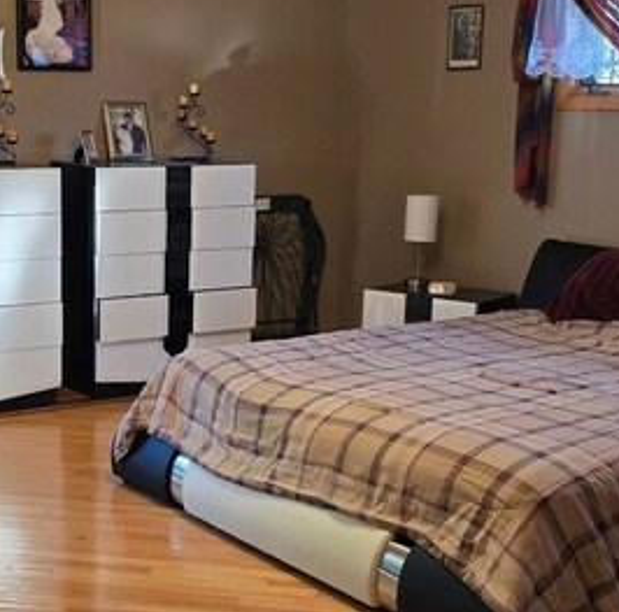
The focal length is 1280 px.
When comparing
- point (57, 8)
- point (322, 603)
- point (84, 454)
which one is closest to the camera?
point (322, 603)

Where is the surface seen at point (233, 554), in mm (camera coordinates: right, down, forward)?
(-240, 787, 4010)

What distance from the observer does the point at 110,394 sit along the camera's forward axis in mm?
5967

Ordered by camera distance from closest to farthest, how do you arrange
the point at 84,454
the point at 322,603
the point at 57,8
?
the point at 322,603
the point at 84,454
the point at 57,8

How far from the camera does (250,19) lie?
260 inches

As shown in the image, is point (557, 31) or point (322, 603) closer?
point (322, 603)

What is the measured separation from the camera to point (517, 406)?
3.93m

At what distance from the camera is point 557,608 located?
3.22 meters

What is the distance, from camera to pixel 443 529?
11.1ft

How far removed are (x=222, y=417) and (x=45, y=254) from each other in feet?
5.75

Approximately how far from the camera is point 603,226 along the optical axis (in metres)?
5.73

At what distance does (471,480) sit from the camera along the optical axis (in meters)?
3.37

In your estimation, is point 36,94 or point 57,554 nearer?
point 57,554

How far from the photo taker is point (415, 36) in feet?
21.5

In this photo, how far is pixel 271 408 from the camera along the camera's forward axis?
402cm

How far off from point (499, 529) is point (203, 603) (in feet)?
2.95

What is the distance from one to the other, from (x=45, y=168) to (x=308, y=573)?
255 cm

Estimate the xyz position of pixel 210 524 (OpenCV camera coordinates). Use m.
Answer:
(-0.33, 0.72, 4.20)

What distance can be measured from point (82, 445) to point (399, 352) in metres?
1.40

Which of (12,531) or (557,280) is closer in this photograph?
(12,531)

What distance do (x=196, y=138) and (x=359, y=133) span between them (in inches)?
37.1

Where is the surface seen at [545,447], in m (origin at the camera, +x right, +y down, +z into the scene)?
(0.63, 0.38, 3.48)

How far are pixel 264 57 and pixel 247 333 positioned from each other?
147cm
